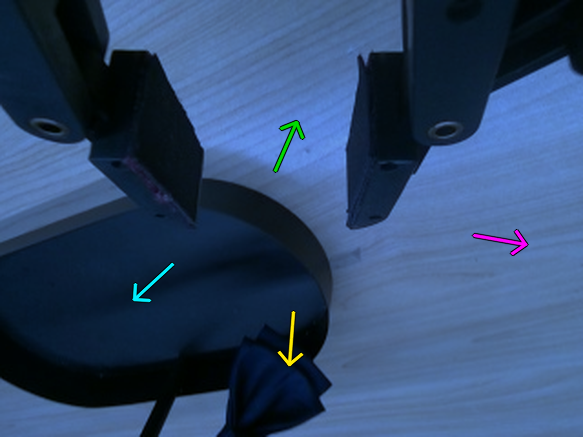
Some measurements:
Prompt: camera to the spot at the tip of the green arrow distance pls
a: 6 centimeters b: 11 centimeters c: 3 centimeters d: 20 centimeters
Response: d

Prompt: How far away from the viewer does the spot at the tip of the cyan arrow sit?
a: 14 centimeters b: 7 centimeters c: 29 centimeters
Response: c

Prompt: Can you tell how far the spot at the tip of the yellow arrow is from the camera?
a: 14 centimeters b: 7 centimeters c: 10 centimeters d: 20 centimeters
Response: d

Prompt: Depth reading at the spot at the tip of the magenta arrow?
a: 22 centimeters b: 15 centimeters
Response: a

